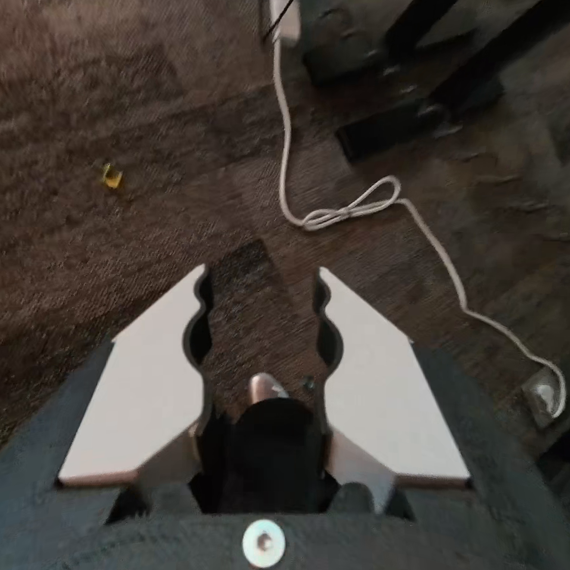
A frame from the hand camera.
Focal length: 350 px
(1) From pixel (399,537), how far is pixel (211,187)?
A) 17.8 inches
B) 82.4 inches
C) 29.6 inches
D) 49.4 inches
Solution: C)
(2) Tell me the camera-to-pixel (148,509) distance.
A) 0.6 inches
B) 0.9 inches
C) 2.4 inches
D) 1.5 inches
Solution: C)
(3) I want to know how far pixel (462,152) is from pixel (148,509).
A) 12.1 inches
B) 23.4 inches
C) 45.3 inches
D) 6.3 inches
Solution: C)
